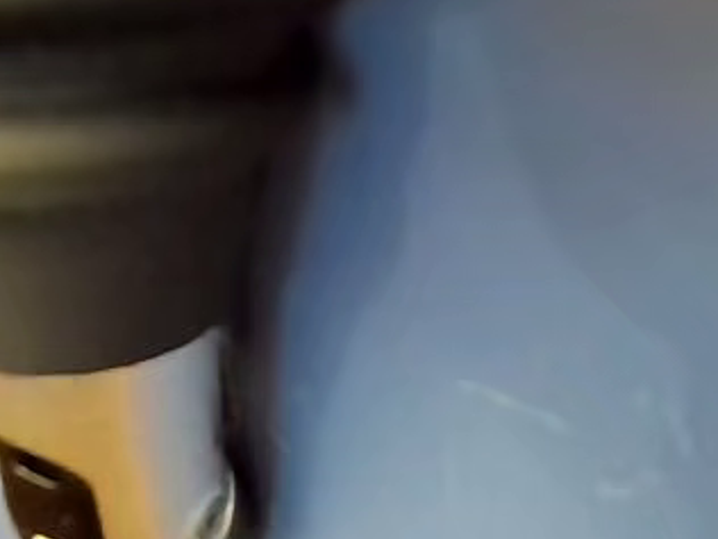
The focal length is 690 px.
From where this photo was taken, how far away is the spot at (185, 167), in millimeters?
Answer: 80
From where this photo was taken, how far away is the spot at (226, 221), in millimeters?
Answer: 89
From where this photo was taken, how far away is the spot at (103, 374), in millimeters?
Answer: 97
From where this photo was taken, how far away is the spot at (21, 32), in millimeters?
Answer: 70
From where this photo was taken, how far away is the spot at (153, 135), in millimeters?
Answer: 77
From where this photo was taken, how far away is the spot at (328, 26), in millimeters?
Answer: 76
